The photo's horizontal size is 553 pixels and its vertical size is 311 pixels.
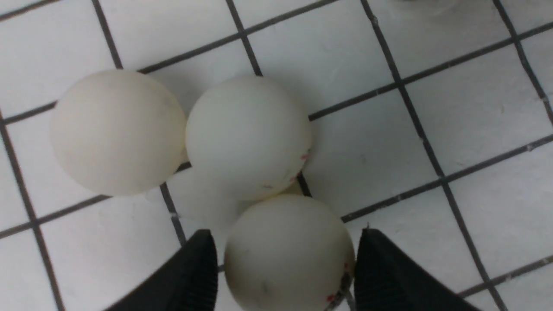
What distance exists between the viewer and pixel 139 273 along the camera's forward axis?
0.145 meters

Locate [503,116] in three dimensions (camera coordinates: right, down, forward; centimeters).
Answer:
(8.8, -1.7, 15.4)

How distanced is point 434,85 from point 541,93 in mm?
43

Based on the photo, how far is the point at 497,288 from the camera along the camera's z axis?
0.477ft

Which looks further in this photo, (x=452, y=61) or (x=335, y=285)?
(x=452, y=61)

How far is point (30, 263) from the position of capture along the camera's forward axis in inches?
5.70

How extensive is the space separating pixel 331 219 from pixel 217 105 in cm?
5.0

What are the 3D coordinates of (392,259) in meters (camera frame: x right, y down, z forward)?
(0.028, 0.024, 0.095)

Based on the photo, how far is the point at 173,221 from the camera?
0.147 metres

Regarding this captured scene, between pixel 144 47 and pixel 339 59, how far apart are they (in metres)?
0.078

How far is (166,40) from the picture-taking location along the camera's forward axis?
0.512ft

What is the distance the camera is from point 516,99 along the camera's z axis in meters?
0.155

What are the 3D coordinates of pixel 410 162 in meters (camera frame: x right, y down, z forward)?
(0.051, 0.001, 0.151)

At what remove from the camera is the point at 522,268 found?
14.7 cm

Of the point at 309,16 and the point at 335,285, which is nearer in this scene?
the point at 335,285

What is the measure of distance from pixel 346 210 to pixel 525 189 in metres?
0.069

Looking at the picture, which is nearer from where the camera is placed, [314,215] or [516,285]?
[314,215]

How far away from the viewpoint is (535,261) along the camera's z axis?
0.147m

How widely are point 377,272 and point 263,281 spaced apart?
0.029 metres

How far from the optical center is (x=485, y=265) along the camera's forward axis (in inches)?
5.77

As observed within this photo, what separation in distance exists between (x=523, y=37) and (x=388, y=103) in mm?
62
